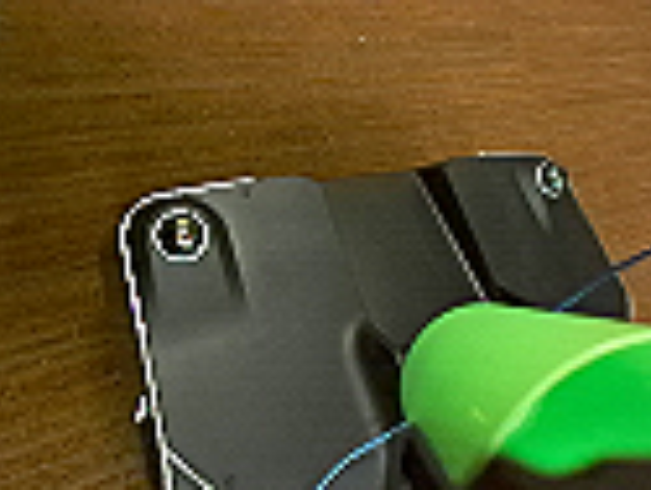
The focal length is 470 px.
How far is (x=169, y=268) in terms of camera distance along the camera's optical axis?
474 mm

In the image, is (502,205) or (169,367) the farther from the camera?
(502,205)

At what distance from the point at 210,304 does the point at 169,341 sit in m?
0.051

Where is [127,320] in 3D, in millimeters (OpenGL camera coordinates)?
(-192, -73, -466)

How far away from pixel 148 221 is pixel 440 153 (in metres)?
0.491

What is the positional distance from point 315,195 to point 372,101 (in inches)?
13.89

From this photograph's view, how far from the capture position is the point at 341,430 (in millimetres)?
457

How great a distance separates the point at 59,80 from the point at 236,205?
507 mm

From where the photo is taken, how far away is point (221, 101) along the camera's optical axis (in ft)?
2.741

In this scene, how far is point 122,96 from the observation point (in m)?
0.838

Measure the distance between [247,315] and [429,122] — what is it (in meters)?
0.512

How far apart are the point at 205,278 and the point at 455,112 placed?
0.584 meters

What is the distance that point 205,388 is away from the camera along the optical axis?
44.3 centimetres

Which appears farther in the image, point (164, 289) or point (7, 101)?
point (7, 101)

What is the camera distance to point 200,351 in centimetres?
45.3

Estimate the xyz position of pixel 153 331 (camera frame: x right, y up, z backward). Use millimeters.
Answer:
(-161, -81, -450)

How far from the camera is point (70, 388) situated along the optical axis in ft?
2.213

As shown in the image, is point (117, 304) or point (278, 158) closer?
point (117, 304)

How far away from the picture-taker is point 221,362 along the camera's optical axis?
0.455 m

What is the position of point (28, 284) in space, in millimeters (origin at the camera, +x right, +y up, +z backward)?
(-427, -56, -696)

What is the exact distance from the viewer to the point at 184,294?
0.469m
